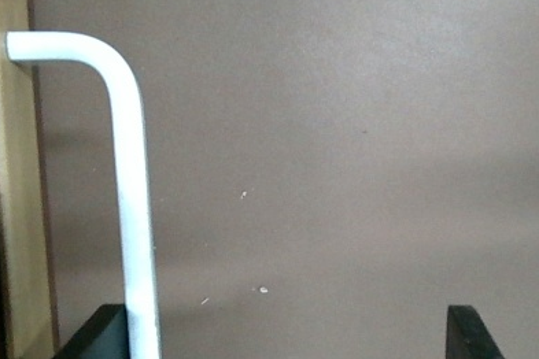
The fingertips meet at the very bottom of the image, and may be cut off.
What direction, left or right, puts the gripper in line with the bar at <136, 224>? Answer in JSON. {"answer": "left"}
